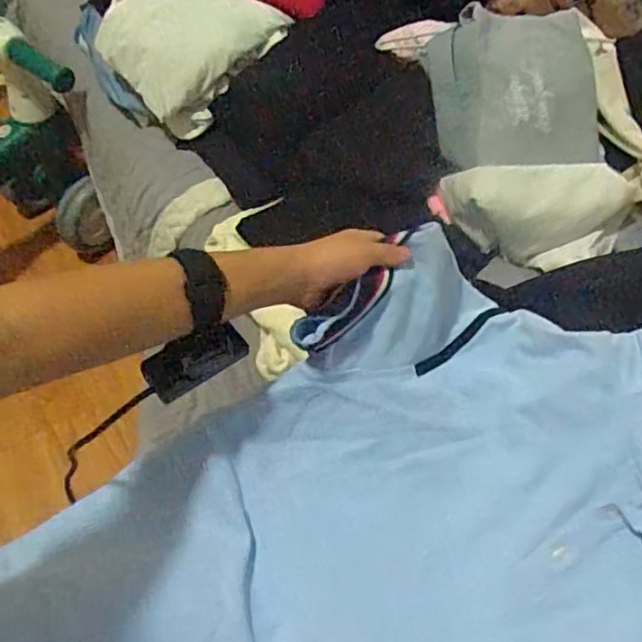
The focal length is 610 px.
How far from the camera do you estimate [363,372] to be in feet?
1.61

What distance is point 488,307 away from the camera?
573 millimetres

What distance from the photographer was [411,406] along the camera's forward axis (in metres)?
0.50

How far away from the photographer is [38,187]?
1111 millimetres

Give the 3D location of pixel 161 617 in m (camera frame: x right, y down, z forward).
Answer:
(-0.112, 0.207, 0.445)

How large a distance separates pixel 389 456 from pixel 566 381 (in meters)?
0.16

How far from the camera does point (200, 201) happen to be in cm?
75.5

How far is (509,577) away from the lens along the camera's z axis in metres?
0.47

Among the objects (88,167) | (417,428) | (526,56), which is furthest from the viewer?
(88,167)

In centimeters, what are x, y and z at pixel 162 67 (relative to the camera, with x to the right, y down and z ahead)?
(-19.5, -31.5, 74.4)

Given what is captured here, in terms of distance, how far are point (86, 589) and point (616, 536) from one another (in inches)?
15.46

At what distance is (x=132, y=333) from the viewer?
0.38 metres

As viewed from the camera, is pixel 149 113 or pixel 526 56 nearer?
pixel 526 56

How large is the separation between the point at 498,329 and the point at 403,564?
214 mm

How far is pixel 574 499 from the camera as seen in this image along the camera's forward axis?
481 mm

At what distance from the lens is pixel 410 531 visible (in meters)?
0.49

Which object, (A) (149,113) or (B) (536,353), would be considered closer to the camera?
(B) (536,353)

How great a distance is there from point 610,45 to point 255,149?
0.44 meters

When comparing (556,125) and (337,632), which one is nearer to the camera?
(337,632)

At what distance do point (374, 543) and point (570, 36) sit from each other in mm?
530

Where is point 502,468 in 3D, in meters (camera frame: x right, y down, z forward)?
(0.149, 0.119, 0.501)

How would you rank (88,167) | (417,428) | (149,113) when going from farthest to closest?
(88,167)
(149,113)
(417,428)
